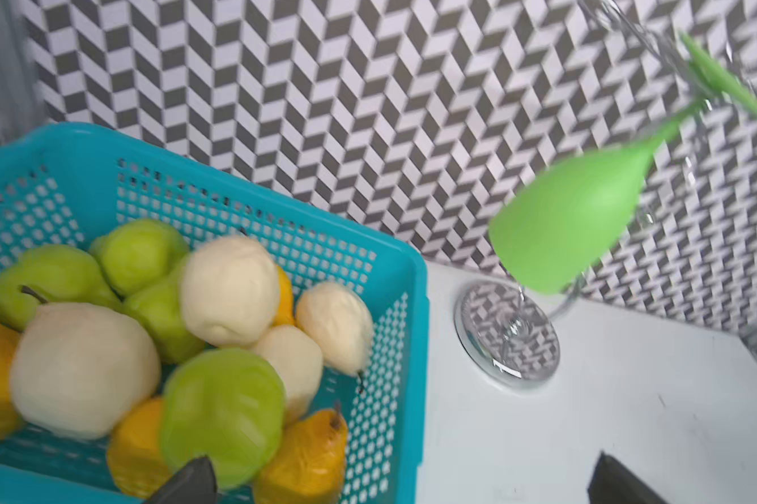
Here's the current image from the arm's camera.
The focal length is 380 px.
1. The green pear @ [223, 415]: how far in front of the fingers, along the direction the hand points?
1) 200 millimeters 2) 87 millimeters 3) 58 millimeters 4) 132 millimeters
2) 87 millimeters
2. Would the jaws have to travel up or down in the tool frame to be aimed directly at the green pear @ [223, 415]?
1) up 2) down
2) down
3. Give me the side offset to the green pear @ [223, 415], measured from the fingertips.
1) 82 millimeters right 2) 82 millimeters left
2) 82 millimeters left
